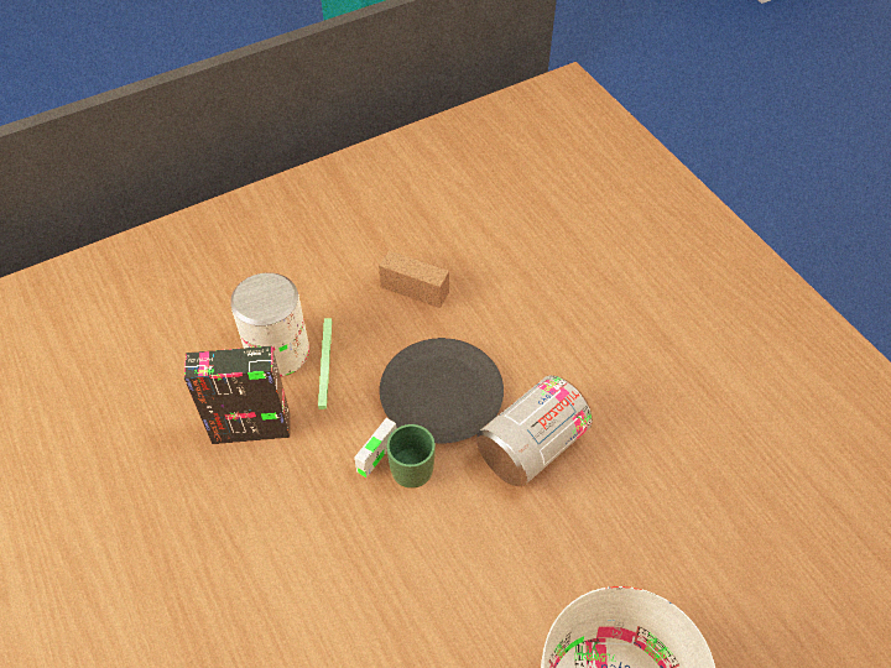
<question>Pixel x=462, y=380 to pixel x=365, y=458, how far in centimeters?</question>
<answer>About 16.2 centimeters.</answer>
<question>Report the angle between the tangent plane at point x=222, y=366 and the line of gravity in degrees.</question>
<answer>About 90°.</answer>
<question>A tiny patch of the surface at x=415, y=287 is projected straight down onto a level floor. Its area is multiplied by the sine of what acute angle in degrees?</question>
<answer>About 0°.</answer>
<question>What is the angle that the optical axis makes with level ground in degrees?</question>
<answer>About 54°.</answer>
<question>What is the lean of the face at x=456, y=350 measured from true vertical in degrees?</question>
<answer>About 69°.</answer>
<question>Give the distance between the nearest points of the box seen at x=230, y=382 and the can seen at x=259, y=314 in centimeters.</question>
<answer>About 4.9 centimeters.</answer>
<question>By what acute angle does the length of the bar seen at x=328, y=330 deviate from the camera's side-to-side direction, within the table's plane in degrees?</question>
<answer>About 89°.</answer>
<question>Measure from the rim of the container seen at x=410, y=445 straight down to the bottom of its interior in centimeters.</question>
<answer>About 4.5 centimeters.</answer>
